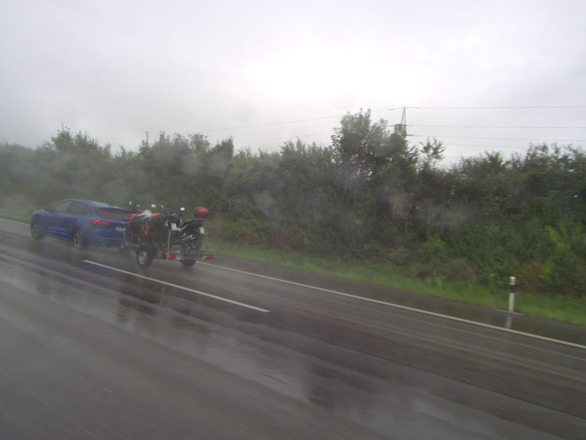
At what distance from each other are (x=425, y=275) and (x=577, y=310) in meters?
5.18

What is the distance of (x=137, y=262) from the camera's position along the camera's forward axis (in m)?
10.1

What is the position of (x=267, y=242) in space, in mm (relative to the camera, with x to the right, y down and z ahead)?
(-1423, 1218, 19909)

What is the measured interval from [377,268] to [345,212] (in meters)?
3.84

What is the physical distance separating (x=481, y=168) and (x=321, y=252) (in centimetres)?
925

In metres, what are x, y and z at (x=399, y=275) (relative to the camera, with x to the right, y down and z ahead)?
(4.50, 2.25, 15.32)

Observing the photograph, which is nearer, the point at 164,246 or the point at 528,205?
the point at 164,246

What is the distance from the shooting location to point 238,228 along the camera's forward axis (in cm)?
2131

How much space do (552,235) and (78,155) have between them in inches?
1548

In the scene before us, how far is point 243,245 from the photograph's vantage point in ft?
66.9

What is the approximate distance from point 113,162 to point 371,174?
2477cm

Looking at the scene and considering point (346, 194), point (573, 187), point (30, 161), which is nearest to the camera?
point (573, 187)

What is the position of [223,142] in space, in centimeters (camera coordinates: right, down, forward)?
(-541, -576, 2825)

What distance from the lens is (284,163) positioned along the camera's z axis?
24444mm

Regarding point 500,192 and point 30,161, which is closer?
point 500,192

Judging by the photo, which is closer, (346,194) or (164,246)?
(164,246)

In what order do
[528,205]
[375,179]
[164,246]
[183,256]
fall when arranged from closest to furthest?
[183,256] < [164,246] < [528,205] < [375,179]

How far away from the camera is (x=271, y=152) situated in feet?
79.1

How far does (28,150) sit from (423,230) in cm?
4687

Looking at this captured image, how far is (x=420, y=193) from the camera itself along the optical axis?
19992 mm

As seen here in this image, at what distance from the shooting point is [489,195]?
1814 cm

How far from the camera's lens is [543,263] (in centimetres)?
1416

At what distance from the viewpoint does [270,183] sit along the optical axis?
24.4 metres
